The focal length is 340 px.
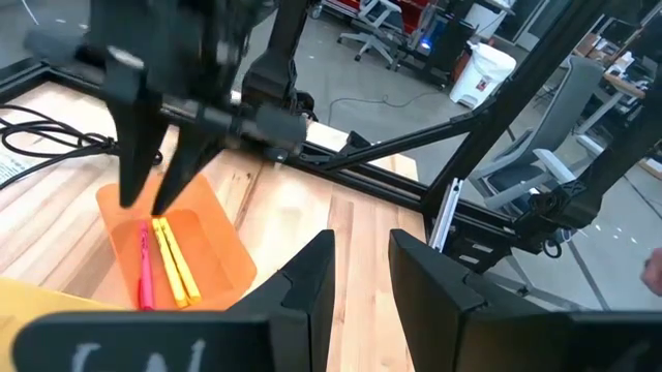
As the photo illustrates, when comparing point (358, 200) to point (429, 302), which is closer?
point (429, 302)

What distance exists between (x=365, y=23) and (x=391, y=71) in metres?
0.609

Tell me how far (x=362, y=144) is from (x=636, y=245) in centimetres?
355.6

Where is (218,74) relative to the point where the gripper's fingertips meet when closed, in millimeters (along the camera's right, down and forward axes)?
(-84, -92, 104)

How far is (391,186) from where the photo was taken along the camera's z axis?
70.0 cm

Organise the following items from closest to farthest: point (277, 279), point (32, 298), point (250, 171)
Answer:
point (277, 279) → point (32, 298) → point (250, 171)

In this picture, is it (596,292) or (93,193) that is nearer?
(93,193)

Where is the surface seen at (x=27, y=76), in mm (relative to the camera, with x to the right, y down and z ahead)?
(-500, -184, 542)

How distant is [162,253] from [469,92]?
3.850 metres

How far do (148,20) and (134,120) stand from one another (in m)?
0.071

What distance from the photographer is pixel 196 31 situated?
0.170 metres

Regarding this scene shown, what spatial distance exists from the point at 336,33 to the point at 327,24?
8.70 inches

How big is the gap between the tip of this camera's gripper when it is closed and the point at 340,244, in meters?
0.448

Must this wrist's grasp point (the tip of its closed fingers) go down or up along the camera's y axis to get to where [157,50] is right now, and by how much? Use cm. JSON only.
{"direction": "up", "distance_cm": 9.2}

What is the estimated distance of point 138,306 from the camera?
0.372 metres

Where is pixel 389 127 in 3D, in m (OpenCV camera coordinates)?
(0.479, -0.530, 2.879)

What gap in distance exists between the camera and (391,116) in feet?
9.999

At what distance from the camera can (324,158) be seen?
2.108ft

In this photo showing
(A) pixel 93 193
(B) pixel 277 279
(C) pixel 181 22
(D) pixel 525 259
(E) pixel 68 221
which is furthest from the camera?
(D) pixel 525 259

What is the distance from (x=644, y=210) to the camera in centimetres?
372.7

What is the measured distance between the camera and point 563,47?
1.488 feet

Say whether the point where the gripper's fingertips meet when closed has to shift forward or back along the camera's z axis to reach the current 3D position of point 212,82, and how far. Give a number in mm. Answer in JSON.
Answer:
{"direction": "forward", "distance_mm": 102}

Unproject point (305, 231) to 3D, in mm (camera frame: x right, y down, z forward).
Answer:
(-45, 69, 542)

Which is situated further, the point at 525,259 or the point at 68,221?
the point at 525,259

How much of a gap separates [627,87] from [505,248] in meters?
4.738

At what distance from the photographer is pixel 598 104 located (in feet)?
13.950

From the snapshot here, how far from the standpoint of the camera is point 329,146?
0.739m
